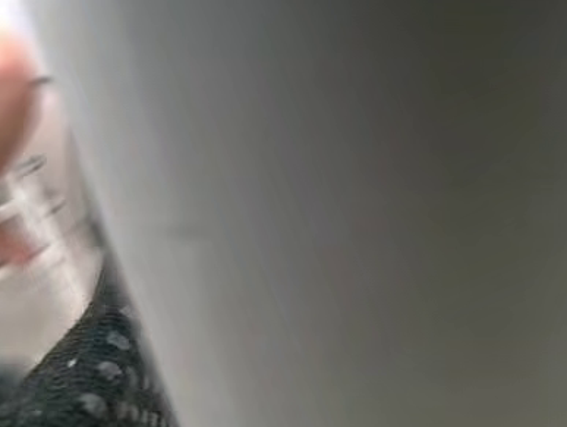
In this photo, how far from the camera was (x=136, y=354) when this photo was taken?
0.208ft

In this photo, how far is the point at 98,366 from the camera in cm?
6.0

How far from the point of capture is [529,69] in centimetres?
4.1

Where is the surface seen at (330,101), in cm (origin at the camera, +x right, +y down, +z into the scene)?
(0.3, -0.8, 4.3)

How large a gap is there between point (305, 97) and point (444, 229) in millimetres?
15

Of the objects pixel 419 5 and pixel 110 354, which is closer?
pixel 419 5

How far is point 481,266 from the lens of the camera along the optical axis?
0.048m

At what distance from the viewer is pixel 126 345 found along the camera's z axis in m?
0.063

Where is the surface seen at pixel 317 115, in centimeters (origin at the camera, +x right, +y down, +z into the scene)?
(0.3, -0.7, 4.4)

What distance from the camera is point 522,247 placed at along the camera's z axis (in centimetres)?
4.7

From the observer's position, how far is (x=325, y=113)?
4.4cm

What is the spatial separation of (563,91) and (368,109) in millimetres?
14

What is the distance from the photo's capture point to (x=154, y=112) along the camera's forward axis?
0.049 metres

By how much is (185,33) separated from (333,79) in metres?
0.011

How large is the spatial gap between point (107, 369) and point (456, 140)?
0.133ft

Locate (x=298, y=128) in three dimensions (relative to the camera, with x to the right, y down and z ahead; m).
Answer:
(0.001, -0.006, 0.045)

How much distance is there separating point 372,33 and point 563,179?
1.9cm

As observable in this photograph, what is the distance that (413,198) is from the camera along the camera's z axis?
46mm
